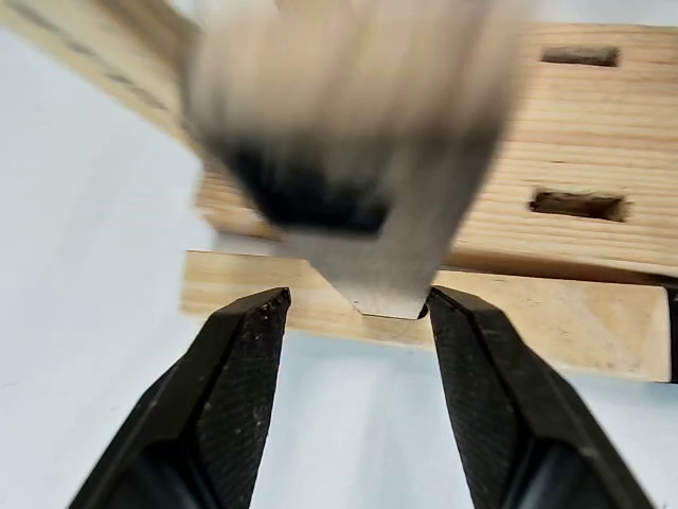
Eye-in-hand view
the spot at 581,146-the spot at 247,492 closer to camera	the spot at 247,492
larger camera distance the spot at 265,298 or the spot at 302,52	the spot at 265,298
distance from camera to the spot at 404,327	5 in
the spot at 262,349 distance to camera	3 in
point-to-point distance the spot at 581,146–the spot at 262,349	6 in
